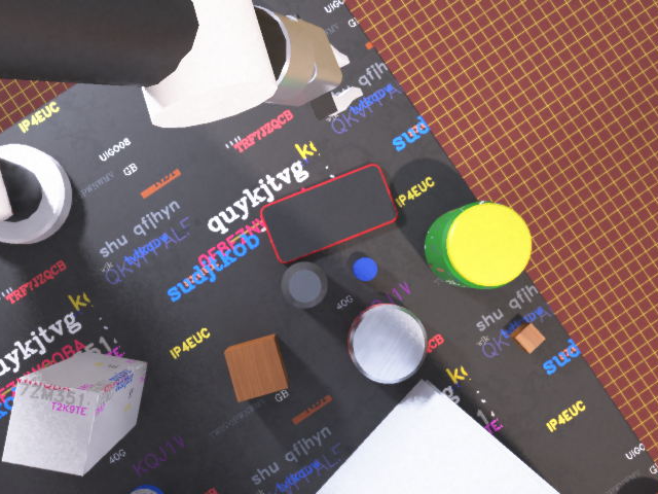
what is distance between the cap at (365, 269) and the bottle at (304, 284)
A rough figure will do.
~148 mm
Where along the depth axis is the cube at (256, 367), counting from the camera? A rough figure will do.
~766 mm
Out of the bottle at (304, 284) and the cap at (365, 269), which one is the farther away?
the cap
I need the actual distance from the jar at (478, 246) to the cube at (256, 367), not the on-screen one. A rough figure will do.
~259 mm
